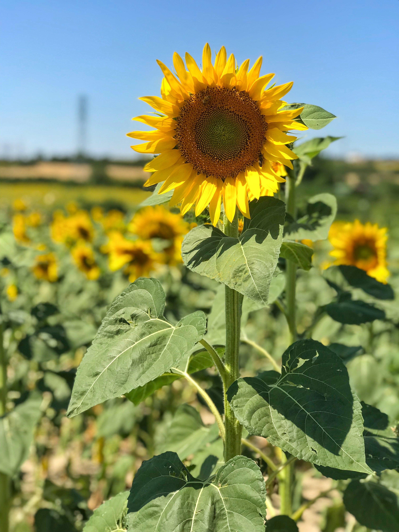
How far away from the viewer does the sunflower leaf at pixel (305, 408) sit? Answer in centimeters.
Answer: It's about 84.5 centimeters away.
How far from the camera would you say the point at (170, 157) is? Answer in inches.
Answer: 37.7 inches from the camera.
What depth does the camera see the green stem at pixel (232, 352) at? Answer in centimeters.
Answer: It's about 93.4 centimeters away.
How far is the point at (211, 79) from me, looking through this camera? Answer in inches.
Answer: Maybe 36.7 inches.
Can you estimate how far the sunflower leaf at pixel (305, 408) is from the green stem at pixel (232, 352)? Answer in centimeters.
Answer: About 13.4 centimeters apart.
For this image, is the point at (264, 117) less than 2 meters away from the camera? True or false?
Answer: true
